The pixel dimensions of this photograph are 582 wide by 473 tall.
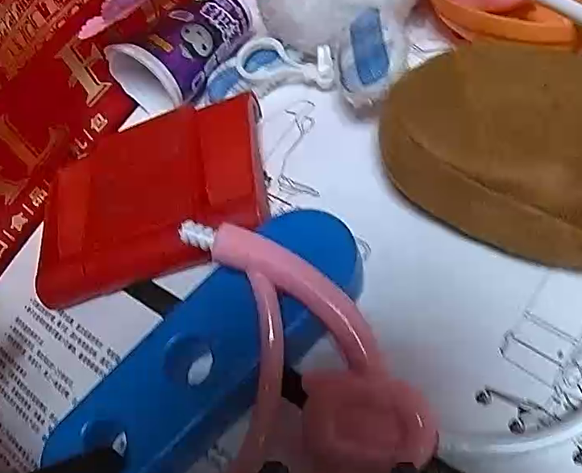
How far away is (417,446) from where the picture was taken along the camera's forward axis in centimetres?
16.1

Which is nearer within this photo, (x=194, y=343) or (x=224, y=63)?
(x=194, y=343)

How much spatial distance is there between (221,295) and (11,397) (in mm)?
103

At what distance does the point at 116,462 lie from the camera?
17.5 centimetres

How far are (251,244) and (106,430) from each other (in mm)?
78

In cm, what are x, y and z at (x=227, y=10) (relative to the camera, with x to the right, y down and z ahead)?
(-3.0, -10.5, 26.6)

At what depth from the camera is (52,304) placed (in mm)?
227

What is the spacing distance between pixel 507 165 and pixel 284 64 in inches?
4.52

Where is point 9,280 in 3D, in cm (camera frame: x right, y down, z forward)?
(-12.7, 1.6, 25.2)

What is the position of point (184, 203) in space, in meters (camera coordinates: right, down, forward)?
(-0.039, -0.013, 0.222)

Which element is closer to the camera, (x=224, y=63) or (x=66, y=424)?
(x=66, y=424)

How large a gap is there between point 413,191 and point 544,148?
4.5cm

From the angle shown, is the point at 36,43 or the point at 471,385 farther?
the point at 36,43

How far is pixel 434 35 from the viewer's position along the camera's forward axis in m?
0.249

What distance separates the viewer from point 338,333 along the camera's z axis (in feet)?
0.599

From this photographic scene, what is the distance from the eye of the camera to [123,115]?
0.283 meters

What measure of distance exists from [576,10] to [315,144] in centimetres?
11.3

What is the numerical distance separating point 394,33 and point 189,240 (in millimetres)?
106

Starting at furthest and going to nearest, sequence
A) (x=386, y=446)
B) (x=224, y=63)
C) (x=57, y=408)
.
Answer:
(x=224, y=63) → (x=57, y=408) → (x=386, y=446)

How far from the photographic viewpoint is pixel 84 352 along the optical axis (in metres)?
0.220

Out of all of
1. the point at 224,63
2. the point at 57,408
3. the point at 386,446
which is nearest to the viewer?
the point at 386,446

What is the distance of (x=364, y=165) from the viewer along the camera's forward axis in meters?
0.224

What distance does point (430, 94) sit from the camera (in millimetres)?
195
